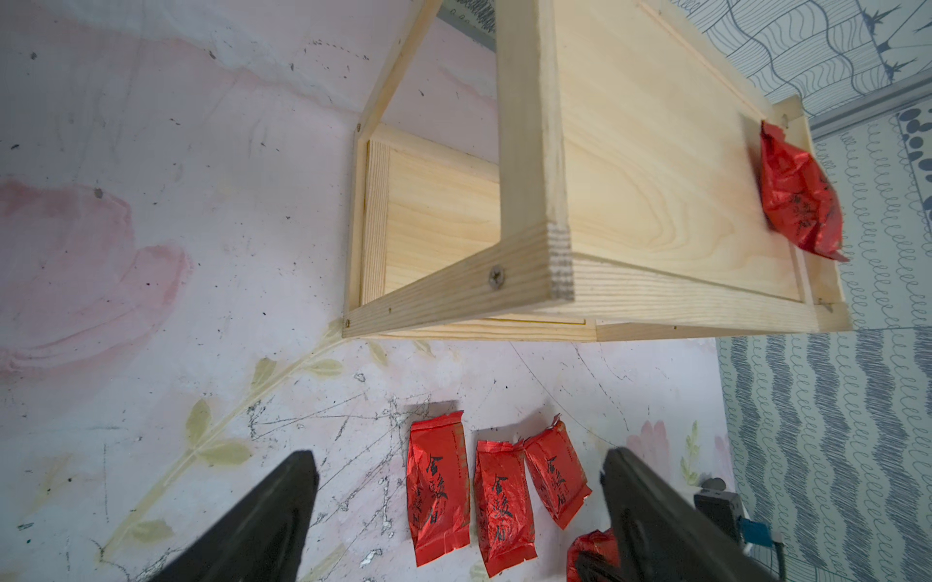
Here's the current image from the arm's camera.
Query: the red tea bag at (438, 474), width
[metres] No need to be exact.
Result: 0.05 metres, roughly.
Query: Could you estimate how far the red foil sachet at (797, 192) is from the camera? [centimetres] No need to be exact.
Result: 22 centimetres.
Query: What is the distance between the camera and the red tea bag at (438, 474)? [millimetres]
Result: The depth is 273 millimetres.
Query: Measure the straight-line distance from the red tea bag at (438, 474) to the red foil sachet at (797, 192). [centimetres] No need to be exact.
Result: 32 centimetres
